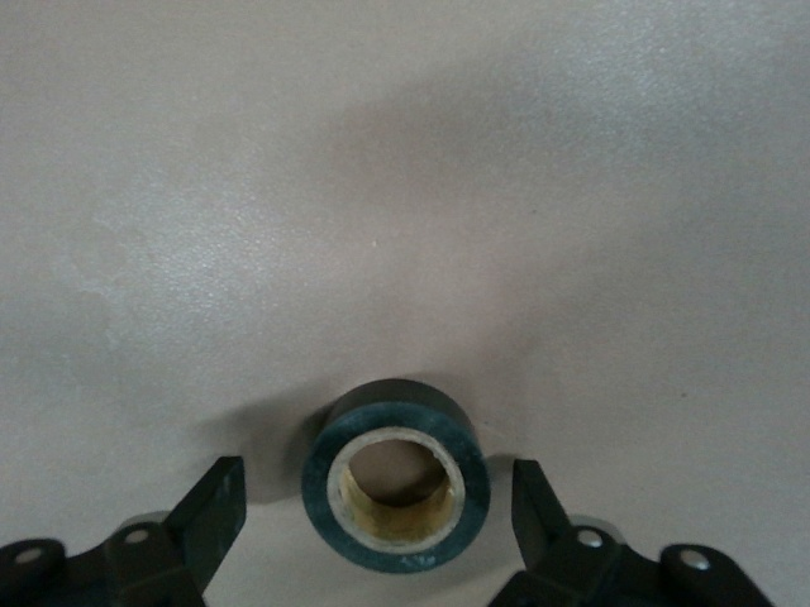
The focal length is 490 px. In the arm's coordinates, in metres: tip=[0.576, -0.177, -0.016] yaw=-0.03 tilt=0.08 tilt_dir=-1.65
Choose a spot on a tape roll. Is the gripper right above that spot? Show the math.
Tape roll: pixel (418, 536)
Where the gripper would land: (378, 494)
Offset right in the image ≈ 0.013 m
Offset up in the image ≈ 0.002 m
Image right, in the arm's axes = (cos(yaw), sin(yaw)) = (cos(-0.03), sin(-0.03)) = (1.000, -0.030)
Image up, in the arm's axes = (-sin(yaw), cos(yaw)) = (0.030, 1.000)
Move = offset right · image right + offset up · image up = 0.013 · (1.000, -0.030) + 0.002 · (0.030, 1.000) = (0.013, 0.002) m
New position = tip + move = (0.576, -0.177) + (0.013, 0.002) = (0.589, -0.175) m
Distance to move = √(0.013² + 0.002²) = 0.013 m
Lined up (within 0.02 m)? 0.013 < 0.02, so yes
